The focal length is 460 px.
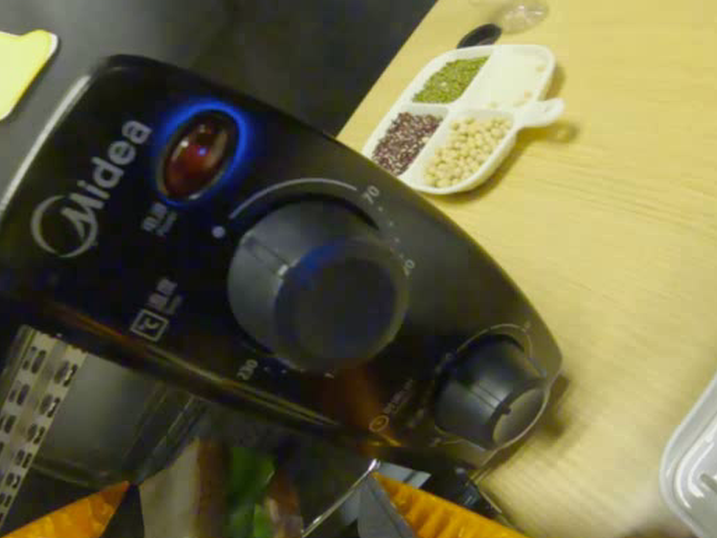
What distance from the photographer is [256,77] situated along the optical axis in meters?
0.501

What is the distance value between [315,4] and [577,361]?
0.562 metres

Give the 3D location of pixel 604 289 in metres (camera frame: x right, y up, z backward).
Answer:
(0.120, -0.007, -0.191)

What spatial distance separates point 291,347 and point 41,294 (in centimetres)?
4.9

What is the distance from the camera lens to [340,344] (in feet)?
0.280

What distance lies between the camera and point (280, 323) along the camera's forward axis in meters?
0.079

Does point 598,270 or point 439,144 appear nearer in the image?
point 598,270

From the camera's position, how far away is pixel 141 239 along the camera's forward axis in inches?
2.98

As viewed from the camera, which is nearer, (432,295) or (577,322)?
(432,295)

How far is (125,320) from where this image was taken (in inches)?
3.05

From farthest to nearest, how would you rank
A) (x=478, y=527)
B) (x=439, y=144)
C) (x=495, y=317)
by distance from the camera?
(x=439, y=144)
(x=495, y=317)
(x=478, y=527)

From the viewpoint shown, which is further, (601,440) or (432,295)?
(601,440)

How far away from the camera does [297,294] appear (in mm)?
78

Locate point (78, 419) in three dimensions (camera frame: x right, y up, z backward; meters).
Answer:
(-0.296, -0.186, -0.391)

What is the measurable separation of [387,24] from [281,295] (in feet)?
2.041

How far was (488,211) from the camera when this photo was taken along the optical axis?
0.271 meters

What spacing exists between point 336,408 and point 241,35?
53.8cm

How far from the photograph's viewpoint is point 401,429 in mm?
125

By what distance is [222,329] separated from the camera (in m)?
0.088

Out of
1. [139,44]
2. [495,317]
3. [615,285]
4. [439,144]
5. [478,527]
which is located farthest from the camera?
[139,44]

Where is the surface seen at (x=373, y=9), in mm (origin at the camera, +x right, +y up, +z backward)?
(51, 414, -535)

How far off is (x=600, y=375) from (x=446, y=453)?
0.085 metres

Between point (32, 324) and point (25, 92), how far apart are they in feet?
1.718
